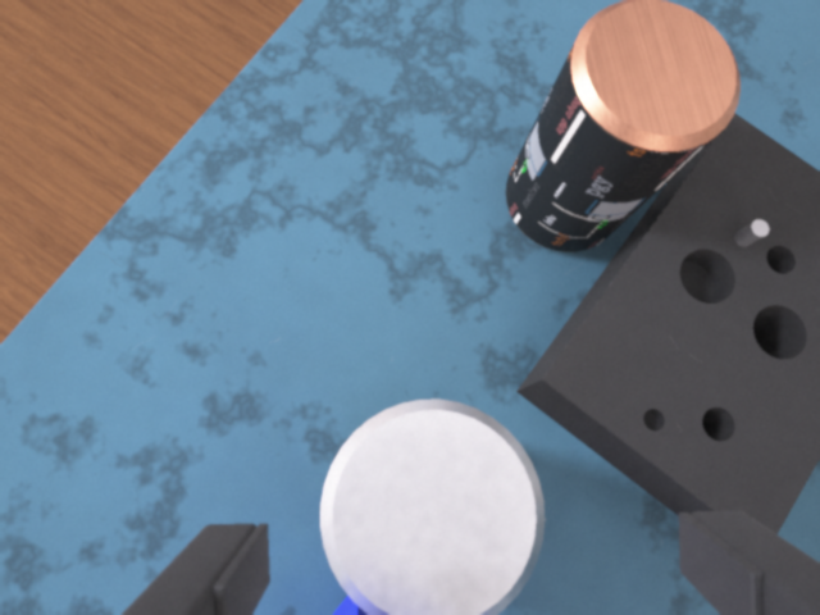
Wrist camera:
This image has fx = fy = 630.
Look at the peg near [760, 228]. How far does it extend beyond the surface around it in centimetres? 1.4
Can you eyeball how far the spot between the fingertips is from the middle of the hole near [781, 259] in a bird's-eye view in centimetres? 20.5
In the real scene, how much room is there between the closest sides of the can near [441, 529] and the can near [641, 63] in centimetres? 11.1
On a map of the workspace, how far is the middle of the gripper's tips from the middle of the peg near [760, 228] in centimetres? 19.7
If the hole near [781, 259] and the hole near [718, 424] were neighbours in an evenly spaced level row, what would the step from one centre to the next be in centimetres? 8.7
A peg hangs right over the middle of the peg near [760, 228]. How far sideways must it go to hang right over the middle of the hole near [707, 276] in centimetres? 2.7
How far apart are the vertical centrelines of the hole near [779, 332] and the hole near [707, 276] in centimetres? 4.1
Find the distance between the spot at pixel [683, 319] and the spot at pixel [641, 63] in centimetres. 11.8
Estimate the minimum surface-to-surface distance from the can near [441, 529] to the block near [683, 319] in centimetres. 3.8
